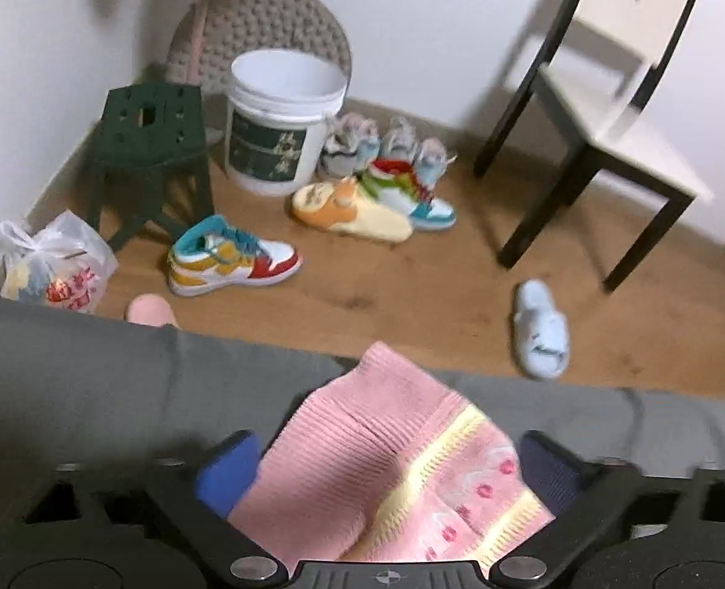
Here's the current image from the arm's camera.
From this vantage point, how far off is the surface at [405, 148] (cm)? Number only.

105.3

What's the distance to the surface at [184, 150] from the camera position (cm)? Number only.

67.4

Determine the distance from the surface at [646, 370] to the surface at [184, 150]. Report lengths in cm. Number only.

108.5

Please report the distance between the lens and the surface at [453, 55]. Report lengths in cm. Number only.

106.5

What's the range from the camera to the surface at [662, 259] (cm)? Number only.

125.7

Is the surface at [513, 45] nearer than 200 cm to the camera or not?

yes

